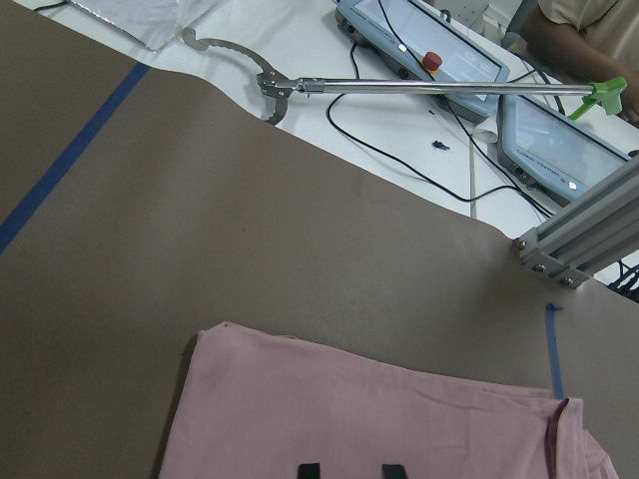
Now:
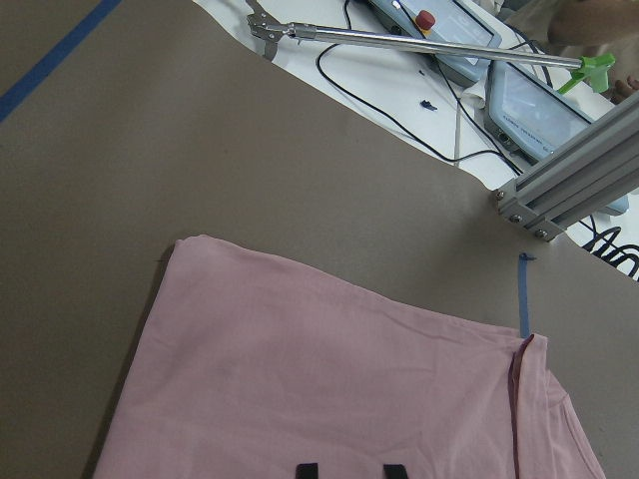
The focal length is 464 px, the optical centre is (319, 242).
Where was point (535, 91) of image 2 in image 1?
[547, 119]
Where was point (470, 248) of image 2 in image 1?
[495, 305]
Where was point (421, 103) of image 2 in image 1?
[433, 143]
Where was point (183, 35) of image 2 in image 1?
[195, 114]
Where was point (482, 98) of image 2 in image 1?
[494, 132]
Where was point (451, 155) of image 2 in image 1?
[467, 194]
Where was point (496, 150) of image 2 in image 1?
[512, 184]
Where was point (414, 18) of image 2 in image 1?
[421, 60]
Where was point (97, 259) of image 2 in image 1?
[121, 362]
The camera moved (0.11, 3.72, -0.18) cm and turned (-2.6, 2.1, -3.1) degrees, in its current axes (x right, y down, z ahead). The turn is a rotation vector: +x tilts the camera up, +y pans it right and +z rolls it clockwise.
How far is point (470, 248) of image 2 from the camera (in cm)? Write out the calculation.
In image 1: (495, 305)
Lens distortion: small
Corrected for the turn = (495, 305) rotated by (2.6, -2.1, 3.1) degrees = (472, 292)
Parallax in y = 292 − 248 = 44 px
Pixels from centre = 292 − 242 = 50 px
Depth = (focal length × move down − pixels from centre × move ahead) ÷ parallax = (464 × 3.72 − 50 × (-0.18)) ÷ 44 = (1726.08 − (-9)) ÷ 44 = 1735.08 ÷ 44 = 39.4 cm
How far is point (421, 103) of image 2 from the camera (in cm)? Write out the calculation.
In image 1: (433, 143)
Lens distortion: small
Corrected for the turn = (433, 143) rotated by (2.6, -2.1, 3.1) degrees = (422, 128)
Parallax in y = 128 − 103 = 25 px
Pixels from centre = 128 − 242 = -114 px
Depth = (focal length × move down − pixels from centre × move ahead) ÷ parallax = (464 × 3.72 − (-114) × (-0.18)) ÷ 25 = (1726.08 − 20.52) ÷ 25 = 1705.56 ÷ 25 = 68.2 cm
